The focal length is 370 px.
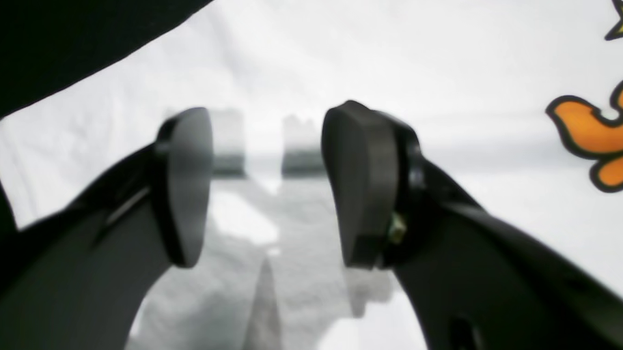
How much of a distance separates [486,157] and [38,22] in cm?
25.0

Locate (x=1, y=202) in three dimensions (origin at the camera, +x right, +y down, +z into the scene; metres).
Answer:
(-0.165, 0.015, 0.185)

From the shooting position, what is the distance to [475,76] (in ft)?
0.580

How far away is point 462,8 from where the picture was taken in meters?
0.184

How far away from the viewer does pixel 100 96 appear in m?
0.191

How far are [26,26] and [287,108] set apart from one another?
0.165 metres

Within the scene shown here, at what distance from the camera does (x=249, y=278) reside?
17.3cm

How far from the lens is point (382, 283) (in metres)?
0.166

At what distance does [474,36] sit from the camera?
181 millimetres

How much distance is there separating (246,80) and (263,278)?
97mm

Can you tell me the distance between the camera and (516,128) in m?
0.170

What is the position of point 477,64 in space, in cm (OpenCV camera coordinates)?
(7.7, -5.2, 17.8)

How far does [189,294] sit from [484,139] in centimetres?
15.3

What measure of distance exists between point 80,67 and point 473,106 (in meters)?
0.204

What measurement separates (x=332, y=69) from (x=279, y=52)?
28mm

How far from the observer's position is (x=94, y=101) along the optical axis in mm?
191

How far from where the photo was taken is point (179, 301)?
0.173 meters

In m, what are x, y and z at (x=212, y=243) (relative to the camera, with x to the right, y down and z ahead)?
(-0.048, 0.033, 0.176)
